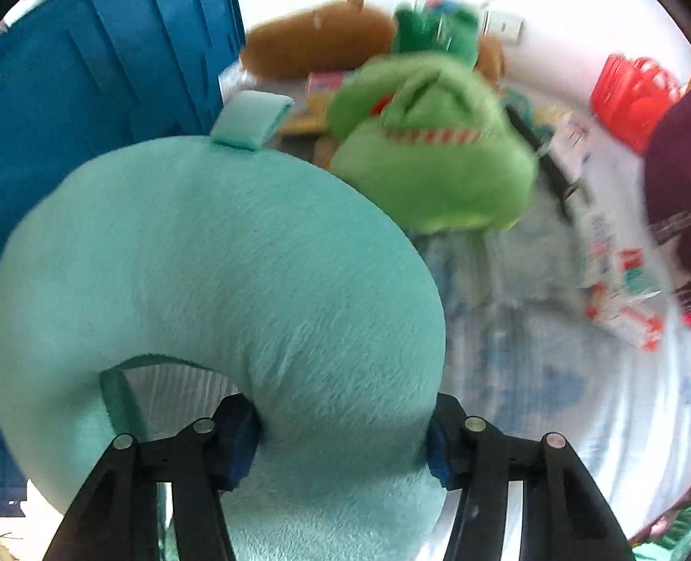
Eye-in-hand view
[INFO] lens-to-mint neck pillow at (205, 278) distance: 81 millimetres.
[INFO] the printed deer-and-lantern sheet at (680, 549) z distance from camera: Not found.
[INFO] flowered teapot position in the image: Flowered teapot not found.
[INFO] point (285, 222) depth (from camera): 86 millimetres.
